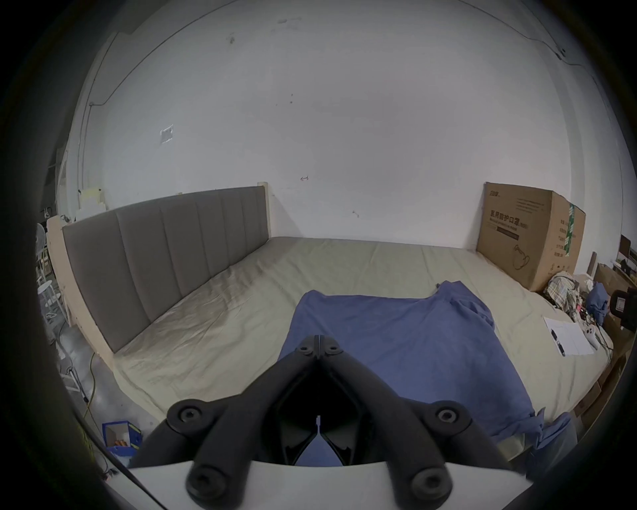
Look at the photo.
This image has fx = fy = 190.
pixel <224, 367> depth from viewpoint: 323 mm
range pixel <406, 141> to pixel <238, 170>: 1164 mm
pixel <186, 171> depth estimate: 1282 mm
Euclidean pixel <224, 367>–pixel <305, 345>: 355 mm
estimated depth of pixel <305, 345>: 94 mm
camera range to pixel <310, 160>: 1106 mm
